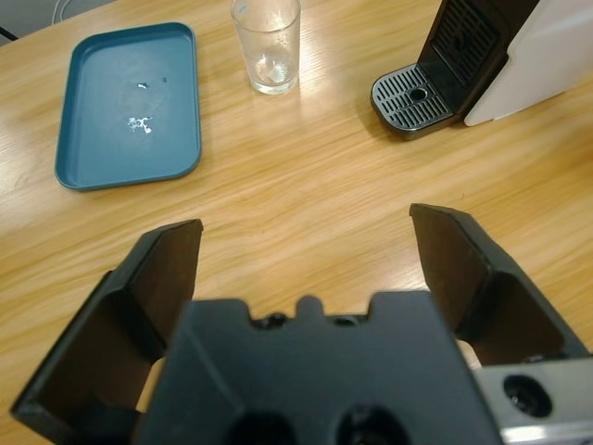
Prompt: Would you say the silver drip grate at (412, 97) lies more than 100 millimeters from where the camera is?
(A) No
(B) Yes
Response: B

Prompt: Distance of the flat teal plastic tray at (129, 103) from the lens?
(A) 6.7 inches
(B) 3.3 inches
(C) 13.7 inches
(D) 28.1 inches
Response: C

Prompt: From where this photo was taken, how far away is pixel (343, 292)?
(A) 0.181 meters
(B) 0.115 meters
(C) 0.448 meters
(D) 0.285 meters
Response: D

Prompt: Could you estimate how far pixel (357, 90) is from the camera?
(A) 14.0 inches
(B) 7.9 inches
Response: A

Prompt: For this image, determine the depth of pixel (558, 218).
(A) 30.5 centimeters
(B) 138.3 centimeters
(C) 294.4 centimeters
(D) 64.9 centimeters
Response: A

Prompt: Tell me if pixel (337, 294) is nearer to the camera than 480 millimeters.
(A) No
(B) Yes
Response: B

